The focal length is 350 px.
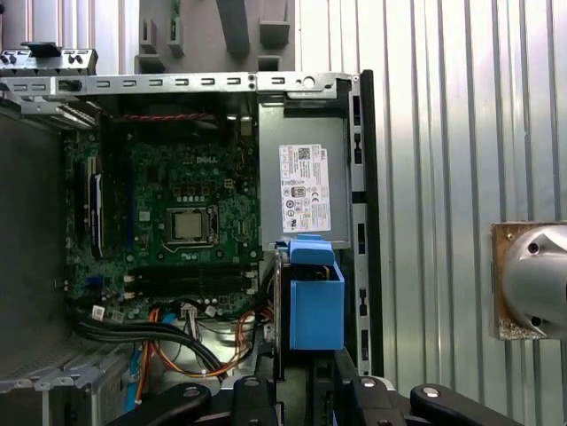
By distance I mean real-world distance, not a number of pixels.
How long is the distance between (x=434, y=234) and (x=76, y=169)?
475 millimetres

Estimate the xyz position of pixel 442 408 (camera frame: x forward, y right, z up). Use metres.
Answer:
(0.097, 0.044, -0.054)

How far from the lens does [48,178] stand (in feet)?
1.352

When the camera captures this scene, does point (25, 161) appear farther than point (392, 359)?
No

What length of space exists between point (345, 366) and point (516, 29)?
57.0cm

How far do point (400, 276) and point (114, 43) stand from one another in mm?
495

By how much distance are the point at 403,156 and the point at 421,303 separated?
0.662 feet

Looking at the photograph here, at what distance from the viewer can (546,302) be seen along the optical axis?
0.414 metres

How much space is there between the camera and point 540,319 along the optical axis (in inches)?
17.22

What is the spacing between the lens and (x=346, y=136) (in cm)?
31.3

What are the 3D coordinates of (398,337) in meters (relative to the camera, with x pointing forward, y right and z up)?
(0.473, 0.155, -0.163)

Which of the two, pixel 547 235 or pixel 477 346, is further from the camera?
pixel 477 346

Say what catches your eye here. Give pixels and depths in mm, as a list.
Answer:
- power-supply box [301,186]: 312 mm

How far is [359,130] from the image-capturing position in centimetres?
30.6

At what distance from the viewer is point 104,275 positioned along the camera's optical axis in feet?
1.441

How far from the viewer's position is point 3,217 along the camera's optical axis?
0.342 metres

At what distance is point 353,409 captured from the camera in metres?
0.101
